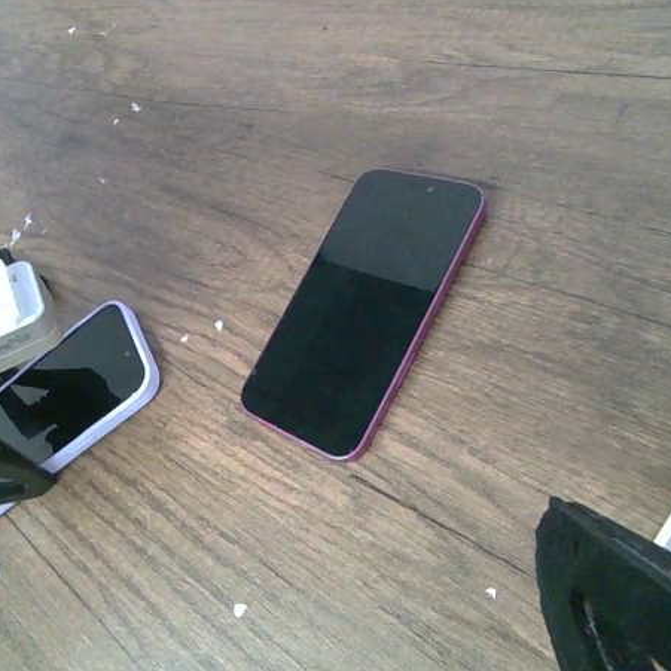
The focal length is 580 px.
Where does the maroon phone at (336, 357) sit laterally compared with the fingertips? [cm]
=> 3.5 centimeters to the right.
Report the distance the maroon phone lies ahead of the fingertips along the gripper's heading. [cm]
=> Around 17.3 centimeters.
